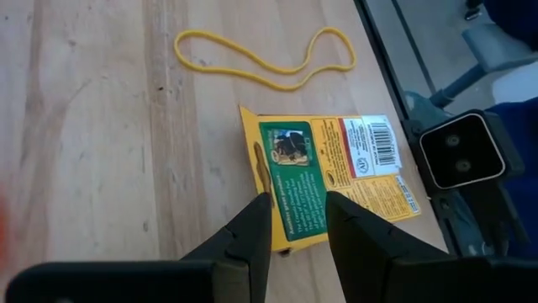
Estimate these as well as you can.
<question>What's the camera depth reading for the card box at x=327, y=182, in centimetres? Roughly is fine. Spell it out.</question>
<answer>Fifteen centimetres.</answer>
<question>What lateral offset do the fingertips have to make up to be aligned with the card box at x=327, y=182, in centimetres? Roughly is fine. Spell it out.</question>
<answer>Two centimetres to the right.</answer>
